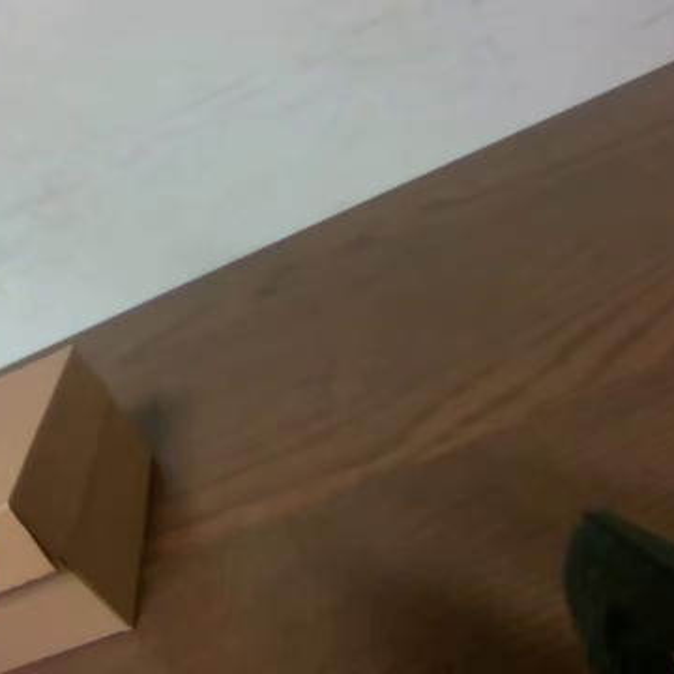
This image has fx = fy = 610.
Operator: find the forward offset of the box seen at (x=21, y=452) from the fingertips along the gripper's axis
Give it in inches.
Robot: 6.5
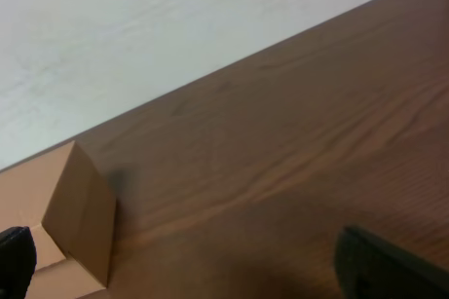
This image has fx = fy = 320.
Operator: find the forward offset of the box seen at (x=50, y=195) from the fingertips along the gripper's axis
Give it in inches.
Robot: 6.5
